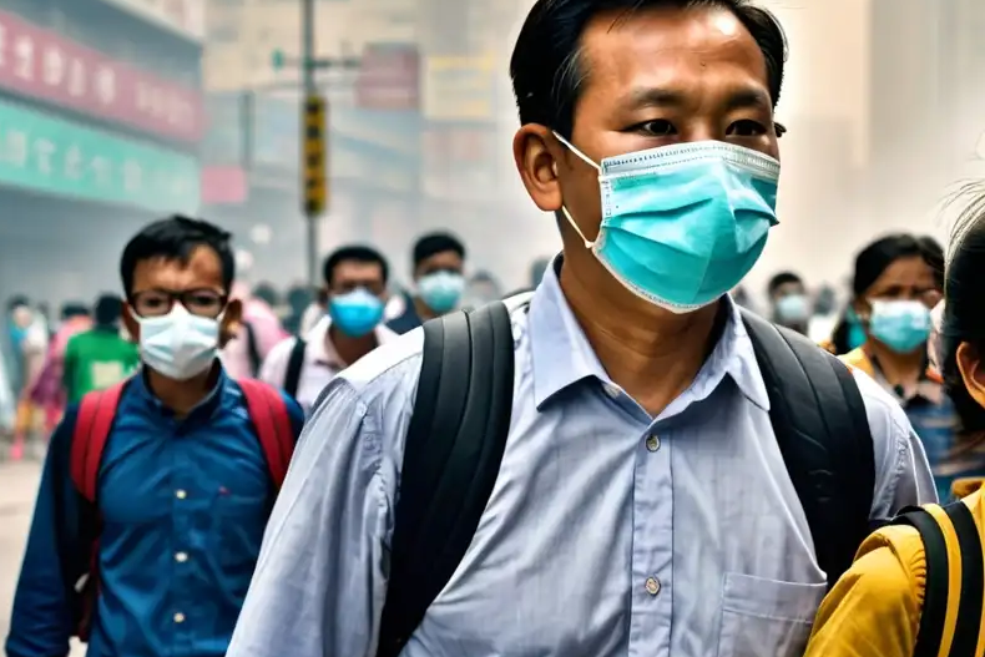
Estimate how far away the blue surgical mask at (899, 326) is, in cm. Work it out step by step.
Edge pixels: (868, 326), (930, 326)
Actual span ≈ 18.5 cm
Span in the image = 930 - 868 = 62 px
Focal length ≈ 1750 px
Distance from the camera = focal length * actual span / span in the image = 1750 * 18.5 / 62 = 522.2 cm
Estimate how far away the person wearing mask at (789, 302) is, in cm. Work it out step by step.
Edge pixels: (789, 271), (796, 331)
Actual span ≈ 35.1 cm
Span in the image = sqrt((796 - 789)^2 + (331 - 271)^2) = 60 px
Distance from the camera = focal length * actual span / span in the image = 1750 * 35.1 / 60 = 1023.8 cm
